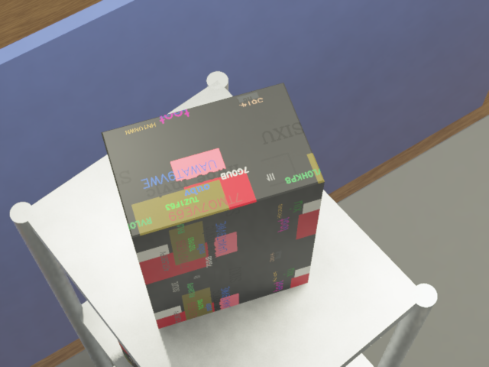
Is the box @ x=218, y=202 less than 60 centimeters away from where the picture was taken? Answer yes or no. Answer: yes
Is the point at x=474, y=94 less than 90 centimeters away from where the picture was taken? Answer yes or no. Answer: no
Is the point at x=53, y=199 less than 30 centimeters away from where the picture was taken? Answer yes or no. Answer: no
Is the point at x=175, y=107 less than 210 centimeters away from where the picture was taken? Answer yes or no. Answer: yes
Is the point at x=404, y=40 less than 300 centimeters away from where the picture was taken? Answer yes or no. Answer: yes
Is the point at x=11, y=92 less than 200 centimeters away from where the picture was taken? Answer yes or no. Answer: yes
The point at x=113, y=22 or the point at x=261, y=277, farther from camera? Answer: point at x=113, y=22
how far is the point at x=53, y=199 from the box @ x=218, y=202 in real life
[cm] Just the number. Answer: 20.8
